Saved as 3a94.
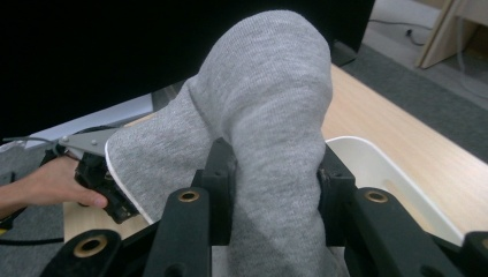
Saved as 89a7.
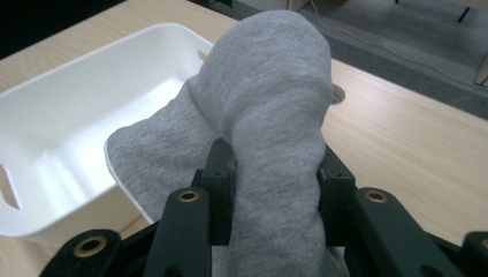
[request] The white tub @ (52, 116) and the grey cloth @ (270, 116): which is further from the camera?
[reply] the white tub
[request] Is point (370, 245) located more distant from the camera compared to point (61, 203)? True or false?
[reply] false
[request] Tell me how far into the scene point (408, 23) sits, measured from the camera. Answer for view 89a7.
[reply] around 172.6 centimeters
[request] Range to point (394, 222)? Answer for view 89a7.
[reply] around 6.0 centimeters
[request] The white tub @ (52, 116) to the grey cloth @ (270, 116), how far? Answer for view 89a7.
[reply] around 37.6 centimeters
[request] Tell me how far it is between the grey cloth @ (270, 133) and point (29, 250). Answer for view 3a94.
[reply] around 137.1 centimeters
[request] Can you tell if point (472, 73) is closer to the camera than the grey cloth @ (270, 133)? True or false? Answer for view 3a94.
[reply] false
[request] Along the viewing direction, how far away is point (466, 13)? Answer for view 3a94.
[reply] around 125.0 centimeters
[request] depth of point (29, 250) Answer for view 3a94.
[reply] around 101.9 centimeters
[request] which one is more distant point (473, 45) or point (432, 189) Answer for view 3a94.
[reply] point (473, 45)
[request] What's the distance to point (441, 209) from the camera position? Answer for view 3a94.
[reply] around 33.9 centimeters
